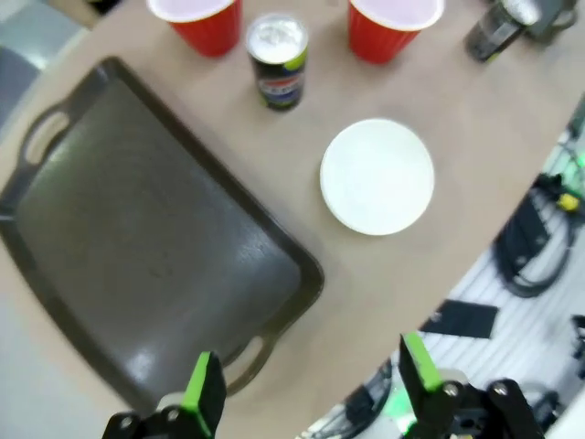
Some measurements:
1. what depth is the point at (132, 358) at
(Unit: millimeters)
About 321 millimeters
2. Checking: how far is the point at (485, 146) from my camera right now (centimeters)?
About 34.5 centimeters
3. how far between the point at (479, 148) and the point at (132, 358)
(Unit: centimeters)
About 47.1 centimeters
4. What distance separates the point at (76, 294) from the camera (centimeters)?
About 31.7 centimeters
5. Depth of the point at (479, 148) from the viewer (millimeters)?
About 345 millimeters
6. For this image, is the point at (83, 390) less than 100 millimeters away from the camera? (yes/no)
No
